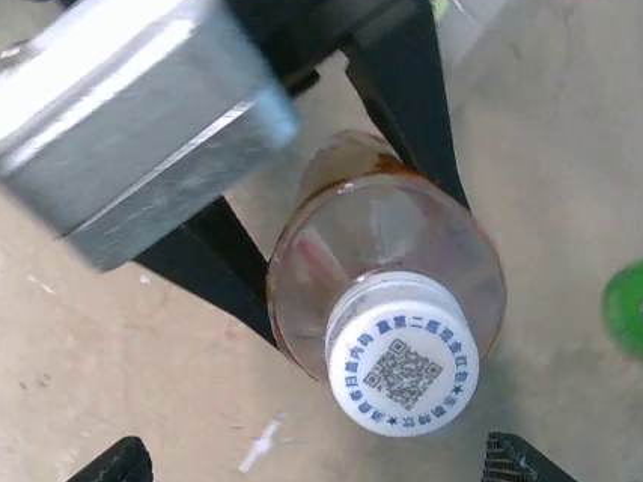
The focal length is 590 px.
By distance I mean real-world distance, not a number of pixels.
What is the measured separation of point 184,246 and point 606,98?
0.44 metres

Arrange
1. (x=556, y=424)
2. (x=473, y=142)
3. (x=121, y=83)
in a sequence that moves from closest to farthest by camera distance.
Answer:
(x=121, y=83)
(x=556, y=424)
(x=473, y=142)

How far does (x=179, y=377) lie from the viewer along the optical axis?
313 mm

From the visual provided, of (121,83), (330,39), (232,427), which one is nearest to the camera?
(121,83)

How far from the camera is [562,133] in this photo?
0.45m

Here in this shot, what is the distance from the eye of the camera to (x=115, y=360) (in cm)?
30.6

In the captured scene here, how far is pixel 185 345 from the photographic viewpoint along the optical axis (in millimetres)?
320

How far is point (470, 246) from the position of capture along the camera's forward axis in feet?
0.50

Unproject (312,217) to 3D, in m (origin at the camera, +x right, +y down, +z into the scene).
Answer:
(-0.002, -0.006, 0.149)

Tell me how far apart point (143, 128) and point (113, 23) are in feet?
0.05

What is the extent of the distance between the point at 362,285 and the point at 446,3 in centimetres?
22.8

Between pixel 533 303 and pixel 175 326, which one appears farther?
pixel 533 303

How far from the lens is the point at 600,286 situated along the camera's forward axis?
16.26 inches

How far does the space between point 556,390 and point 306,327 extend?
0.28 meters

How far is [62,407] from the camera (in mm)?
292

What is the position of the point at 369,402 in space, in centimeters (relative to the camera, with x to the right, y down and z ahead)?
(0.9, 3.1, 11.3)

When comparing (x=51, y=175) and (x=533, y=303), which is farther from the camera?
(x=533, y=303)

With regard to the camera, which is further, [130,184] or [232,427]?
[232,427]

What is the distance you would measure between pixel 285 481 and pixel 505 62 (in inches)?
13.46

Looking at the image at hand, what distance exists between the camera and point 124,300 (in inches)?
12.53

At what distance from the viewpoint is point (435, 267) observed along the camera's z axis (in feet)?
0.49

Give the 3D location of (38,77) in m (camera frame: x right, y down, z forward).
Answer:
(-0.041, -0.024, 0.085)

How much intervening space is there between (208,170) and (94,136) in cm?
1.7
